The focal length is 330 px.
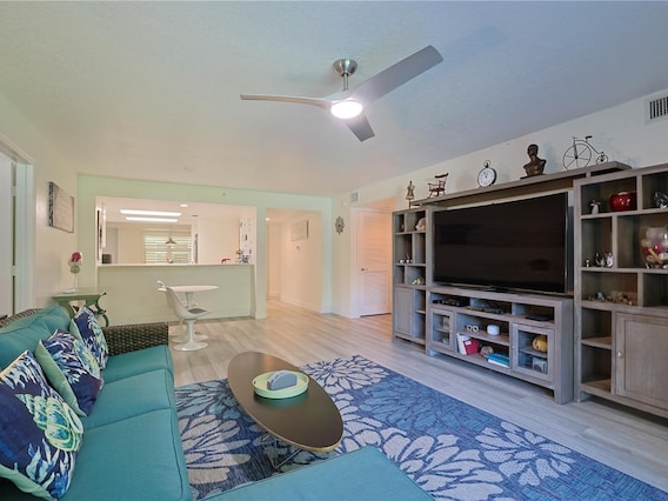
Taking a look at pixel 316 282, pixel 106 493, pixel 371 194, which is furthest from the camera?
pixel 316 282

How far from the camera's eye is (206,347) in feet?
14.2

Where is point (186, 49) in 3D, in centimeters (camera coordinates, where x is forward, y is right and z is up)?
(201, -89, 121)

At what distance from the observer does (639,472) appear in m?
1.81

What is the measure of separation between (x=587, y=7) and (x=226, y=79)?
7.10 feet

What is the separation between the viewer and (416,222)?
4582mm

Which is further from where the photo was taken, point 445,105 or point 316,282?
point 316,282

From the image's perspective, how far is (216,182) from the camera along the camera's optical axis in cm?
558

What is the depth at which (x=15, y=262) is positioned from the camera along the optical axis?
3.10m

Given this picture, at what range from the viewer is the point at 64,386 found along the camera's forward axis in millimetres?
1500

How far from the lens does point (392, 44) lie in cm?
198

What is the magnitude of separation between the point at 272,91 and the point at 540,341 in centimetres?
305

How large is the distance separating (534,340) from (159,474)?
119 inches

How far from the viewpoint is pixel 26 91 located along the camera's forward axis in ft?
8.21

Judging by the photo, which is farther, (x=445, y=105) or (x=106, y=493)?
(x=445, y=105)

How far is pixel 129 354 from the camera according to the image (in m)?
2.55

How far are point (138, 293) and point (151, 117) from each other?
382 centimetres

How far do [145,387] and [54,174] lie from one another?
3381 millimetres

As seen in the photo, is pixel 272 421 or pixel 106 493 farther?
pixel 272 421

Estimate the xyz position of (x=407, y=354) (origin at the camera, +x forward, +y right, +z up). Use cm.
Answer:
(399, 88, -125)

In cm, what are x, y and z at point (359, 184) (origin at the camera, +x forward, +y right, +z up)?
(575, 44, 115)

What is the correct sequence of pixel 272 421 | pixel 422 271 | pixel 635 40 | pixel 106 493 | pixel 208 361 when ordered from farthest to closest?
pixel 422 271
pixel 208 361
pixel 635 40
pixel 272 421
pixel 106 493

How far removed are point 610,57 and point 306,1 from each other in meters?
1.99
